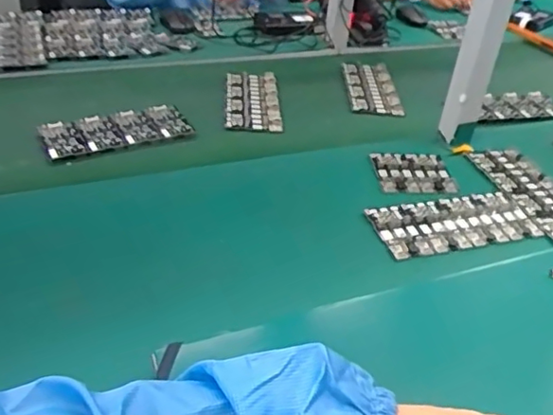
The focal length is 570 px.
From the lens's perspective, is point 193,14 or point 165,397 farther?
point 193,14

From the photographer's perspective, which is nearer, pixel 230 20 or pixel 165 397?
pixel 165 397

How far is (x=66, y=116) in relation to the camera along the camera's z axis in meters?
0.921

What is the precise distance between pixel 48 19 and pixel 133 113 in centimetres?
48.7

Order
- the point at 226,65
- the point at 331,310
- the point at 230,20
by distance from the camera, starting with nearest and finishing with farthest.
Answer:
1. the point at 331,310
2. the point at 226,65
3. the point at 230,20

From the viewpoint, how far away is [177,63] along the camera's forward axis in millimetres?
1166

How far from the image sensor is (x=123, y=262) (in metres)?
0.770

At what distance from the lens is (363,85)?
3.707 ft

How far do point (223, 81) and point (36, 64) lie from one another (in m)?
0.349

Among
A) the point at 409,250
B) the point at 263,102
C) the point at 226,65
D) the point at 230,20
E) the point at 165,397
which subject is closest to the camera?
the point at 165,397

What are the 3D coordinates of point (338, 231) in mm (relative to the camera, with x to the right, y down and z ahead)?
(83, 32, 770)

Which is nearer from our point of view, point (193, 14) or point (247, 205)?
point (247, 205)

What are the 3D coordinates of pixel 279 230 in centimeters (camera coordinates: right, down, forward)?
(0.4, 3.1, 76.6)

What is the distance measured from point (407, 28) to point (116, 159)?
860mm

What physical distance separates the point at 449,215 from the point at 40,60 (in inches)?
31.26

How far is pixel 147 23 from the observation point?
51.12 inches

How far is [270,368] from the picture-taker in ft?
1.430

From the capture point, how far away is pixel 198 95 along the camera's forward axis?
104.5 centimetres

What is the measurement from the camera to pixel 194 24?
4.268 ft

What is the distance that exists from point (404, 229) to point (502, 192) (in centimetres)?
19.0

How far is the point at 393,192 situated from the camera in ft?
2.681

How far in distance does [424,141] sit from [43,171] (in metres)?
0.591

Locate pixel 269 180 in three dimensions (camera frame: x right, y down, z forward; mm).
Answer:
(-10, -39, 832)
